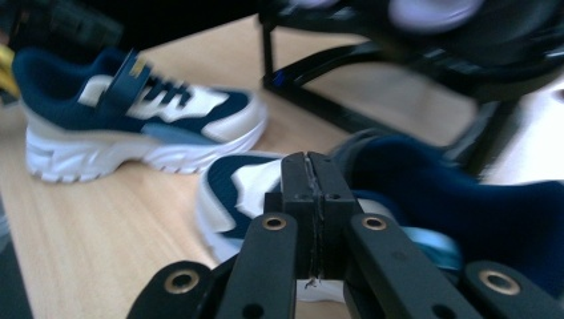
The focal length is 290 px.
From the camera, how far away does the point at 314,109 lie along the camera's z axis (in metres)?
0.321

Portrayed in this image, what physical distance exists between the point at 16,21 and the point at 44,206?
0.518ft

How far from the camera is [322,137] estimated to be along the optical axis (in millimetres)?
298

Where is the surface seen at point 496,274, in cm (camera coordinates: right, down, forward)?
(4.3, 2.3, 5.6)

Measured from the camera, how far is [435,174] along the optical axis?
0.134m

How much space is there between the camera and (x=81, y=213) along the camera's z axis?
23.8cm

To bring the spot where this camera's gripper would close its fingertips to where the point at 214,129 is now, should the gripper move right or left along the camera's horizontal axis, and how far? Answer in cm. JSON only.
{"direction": "left", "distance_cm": 6.7}

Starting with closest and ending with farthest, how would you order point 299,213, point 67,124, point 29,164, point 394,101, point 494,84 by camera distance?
1. point 299,213
2. point 494,84
3. point 67,124
4. point 29,164
5. point 394,101

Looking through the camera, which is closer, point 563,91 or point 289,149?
point 289,149

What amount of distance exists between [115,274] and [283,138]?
185 millimetres

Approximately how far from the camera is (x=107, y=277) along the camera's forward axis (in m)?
0.197

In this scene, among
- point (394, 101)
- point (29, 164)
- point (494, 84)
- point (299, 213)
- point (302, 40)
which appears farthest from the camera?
point (302, 40)

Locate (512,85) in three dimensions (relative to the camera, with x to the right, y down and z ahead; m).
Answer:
(0.139, -0.045, 0.172)

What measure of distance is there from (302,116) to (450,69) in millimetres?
166

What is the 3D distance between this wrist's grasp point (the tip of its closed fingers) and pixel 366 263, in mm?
53

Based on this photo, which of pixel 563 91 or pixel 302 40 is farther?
pixel 302 40

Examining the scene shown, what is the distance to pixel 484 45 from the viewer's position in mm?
189

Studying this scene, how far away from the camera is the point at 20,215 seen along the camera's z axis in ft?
0.787

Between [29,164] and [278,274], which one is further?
[29,164]

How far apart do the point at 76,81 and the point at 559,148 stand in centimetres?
43.8

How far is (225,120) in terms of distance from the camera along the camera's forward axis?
10.04 inches

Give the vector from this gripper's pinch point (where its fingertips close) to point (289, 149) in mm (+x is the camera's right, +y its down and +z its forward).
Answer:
(0, -19, 174)

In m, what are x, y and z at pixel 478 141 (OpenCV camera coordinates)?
(0.144, -0.013, 0.209)

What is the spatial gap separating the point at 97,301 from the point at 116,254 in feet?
0.108

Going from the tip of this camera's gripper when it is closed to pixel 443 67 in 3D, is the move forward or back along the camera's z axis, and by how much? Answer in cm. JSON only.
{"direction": "forward", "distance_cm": 7.3}

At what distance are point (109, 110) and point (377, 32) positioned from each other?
217mm

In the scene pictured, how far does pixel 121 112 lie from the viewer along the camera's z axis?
22.9 cm
